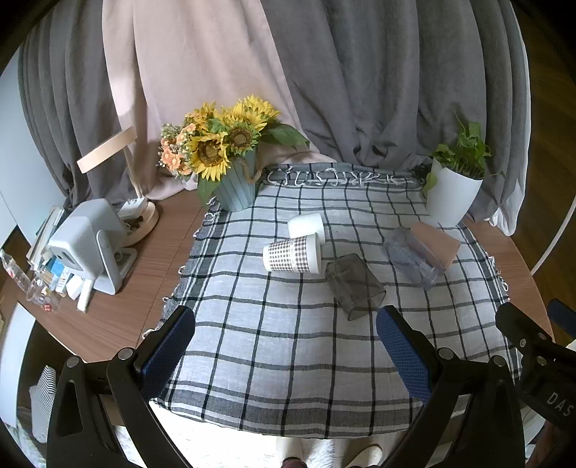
Does the camera see the sunflower vase @ (233, 187) from a shorter distance than the pink cup @ (437, 239)?
No.

The white cup @ (306, 226) is how far from the camera?
Around 15.9 inches.

Quick one: depth of the smoky grey square cup @ (354, 286)?
Around 12.6 inches.

Judging from the image, how far is the spot at (425, 172) from the sunflower vase @ (233, 187)?
Around 21.2 inches.

For this photo, is the check-patterned paper cup @ (292, 253) or the checked cloth @ (280, 345) closer to the camera?
The checked cloth.

which one closer to camera, the spot at (189, 121) or the spot at (425, 172)?
The spot at (189, 121).

Which is closest to the camera between the spot at (210, 416) and the spot at (426, 372)?
The spot at (426, 372).

Along the viewing direction, how far away is the spot at (444, 279)?
Around 13.9 inches.

